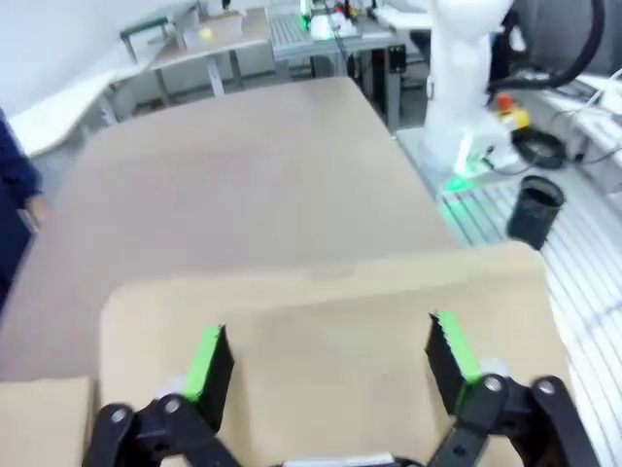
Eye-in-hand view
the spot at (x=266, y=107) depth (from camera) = 63.1 centimetres.
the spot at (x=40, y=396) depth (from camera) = 17.6 centimetres.
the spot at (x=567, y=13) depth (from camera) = 186.6 centimetres.
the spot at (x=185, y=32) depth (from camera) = 143.1 centimetres.
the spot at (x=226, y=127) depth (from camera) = 58.7 centimetres.
